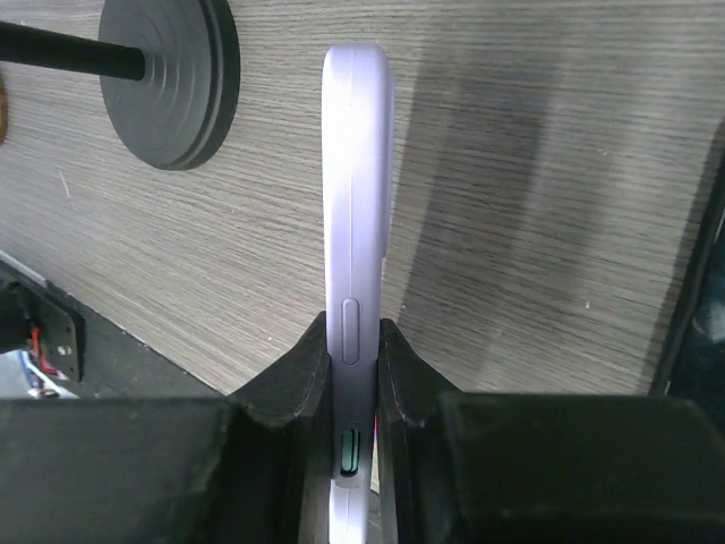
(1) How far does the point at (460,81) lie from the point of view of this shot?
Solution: 0.167 m
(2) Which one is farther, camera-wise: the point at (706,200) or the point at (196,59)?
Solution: the point at (196,59)
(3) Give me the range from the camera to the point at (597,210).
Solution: 0.150 m
